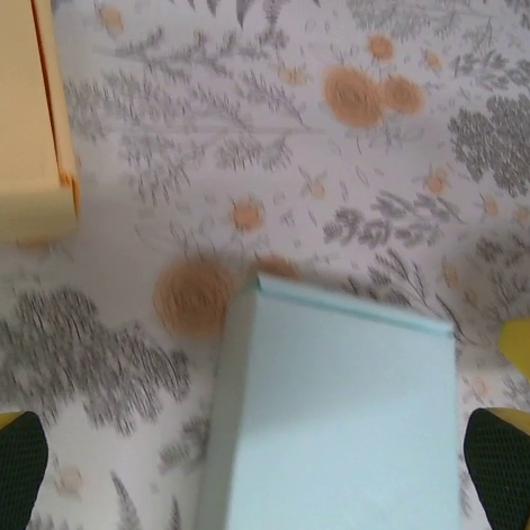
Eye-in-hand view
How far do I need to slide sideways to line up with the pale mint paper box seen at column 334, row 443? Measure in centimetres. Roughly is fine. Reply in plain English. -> My estimate is 3 cm to the right.
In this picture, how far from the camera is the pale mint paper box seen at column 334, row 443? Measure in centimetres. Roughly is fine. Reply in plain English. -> Somewhere near 17 cm.
